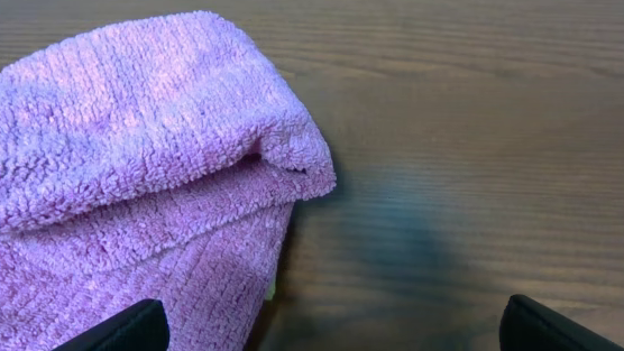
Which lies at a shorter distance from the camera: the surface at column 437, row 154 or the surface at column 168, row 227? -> surface at column 168, row 227
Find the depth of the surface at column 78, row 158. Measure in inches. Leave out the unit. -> 5.9
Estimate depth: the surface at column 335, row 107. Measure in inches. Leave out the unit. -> 10.7
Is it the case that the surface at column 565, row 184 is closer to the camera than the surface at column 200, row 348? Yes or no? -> no
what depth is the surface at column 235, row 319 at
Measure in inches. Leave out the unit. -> 6.1
